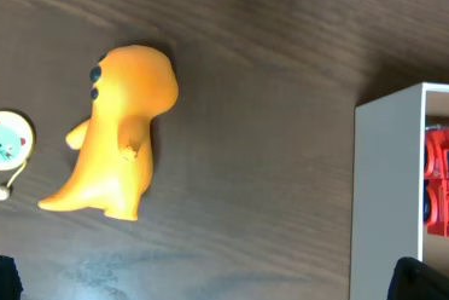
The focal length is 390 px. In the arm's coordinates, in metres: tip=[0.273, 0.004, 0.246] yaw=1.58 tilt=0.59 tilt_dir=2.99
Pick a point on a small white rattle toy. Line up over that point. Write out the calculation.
Small white rattle toy: at (4, 133)
Going straight down, the gripper lands at: (166, 214)
Offset right in the picture ≈ -0.140 m
Offset up in the picture ≈ 0.068 m
Picture right, in the arm's axes = (cos(yaw), sin(yaw)) = (cos(1.58), sin(1.58)) = (-0.009, 1.000)
Picture up, in the arm's axes = (-sin(yaw), cos(yaw)) = (-1.000, -0.009)
Move = offset right · picture right + offset up · picture up = -0.140 · (-0.009, 1.000) + 0.068 · (-1.000, -0.009) = (-0.067, -0.141) m
New position = tip + move = (0.273, 0.004) + (-0.067, -0.141) = (0.206, -0.137) m
Length of the move = √((-0.067)² + (-0.141)²) = 0.156 m
Lined up already (within 0.02 m)? 0.156 ≥ 0.02, so no
